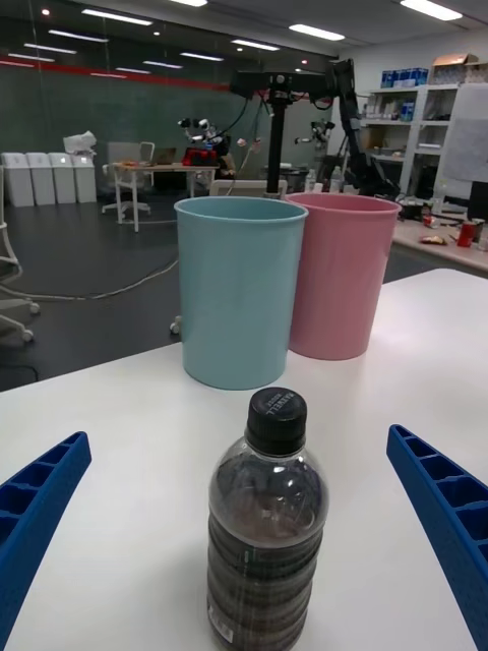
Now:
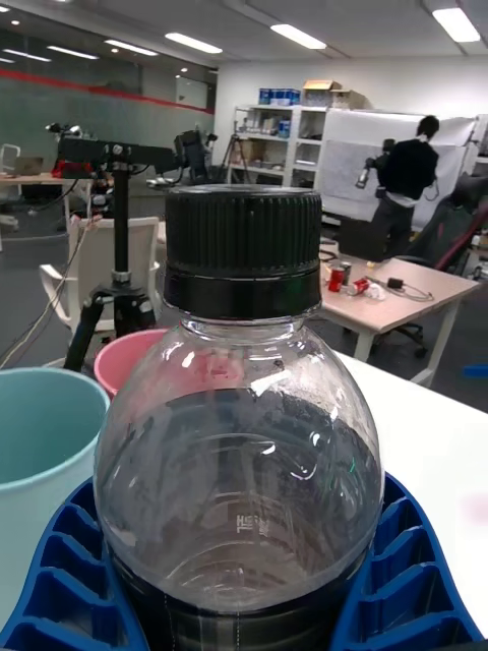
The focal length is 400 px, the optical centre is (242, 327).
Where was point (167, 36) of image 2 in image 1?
[291, 28]
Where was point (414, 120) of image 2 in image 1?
out of view
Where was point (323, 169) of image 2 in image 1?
[450, 152]
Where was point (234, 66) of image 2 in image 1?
[356, 52]
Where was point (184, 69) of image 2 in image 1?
[304, 61]
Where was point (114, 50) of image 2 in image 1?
[239, 49]
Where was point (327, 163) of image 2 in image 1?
[455, 144]
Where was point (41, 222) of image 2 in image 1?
[168, 209]
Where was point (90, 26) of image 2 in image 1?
[221, 28]
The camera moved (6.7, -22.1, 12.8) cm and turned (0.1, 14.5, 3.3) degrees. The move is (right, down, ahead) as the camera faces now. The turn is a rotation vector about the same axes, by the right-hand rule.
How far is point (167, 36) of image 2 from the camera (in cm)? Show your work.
In image 1: (291, 28)
Lens distortion: small
With the camera's turn undone = (291, 28) rotated by (-0.1, -14.5, -3.3) degrees = (172, 28)
Disparity in y = 28 - 36 = -8 px, too small to triangulate
Estimated depth ≈ 639.5 cm
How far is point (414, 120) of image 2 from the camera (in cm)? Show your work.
In image 1: out of view, so can't triangulate
Estimated depth ≈ 519.4 cm
